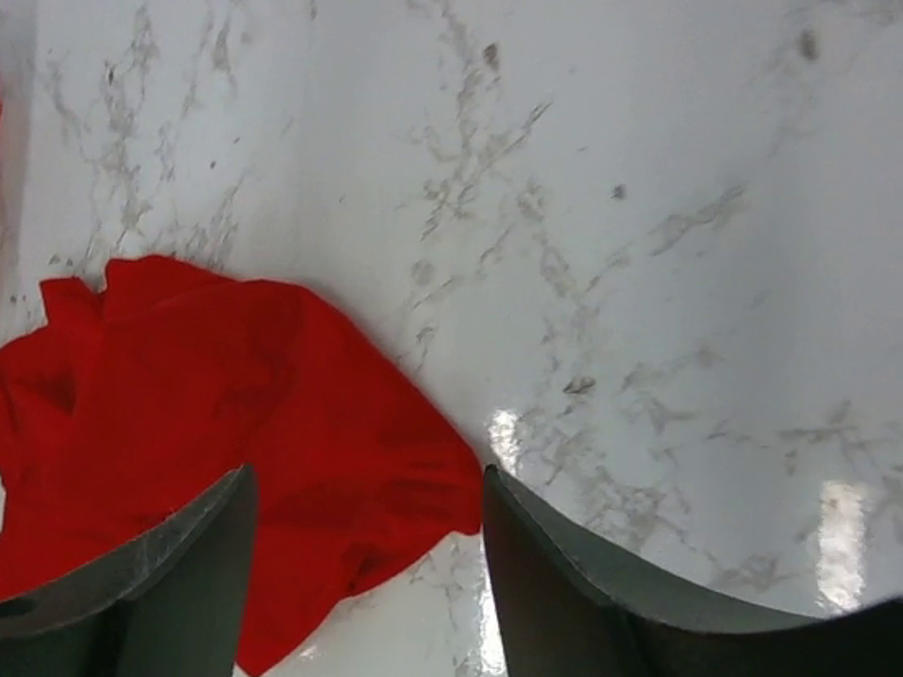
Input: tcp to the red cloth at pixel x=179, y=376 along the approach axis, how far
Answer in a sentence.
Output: Measured along the approach axis, the fingertips are short of the red cloth at pixel x=179, y=376 by 14.8 cm.
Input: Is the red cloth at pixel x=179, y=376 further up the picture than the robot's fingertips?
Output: Yes.
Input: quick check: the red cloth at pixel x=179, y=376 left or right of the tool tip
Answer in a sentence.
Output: To reach the red cloth at pixel x=179, y=376, the hand has to go left.
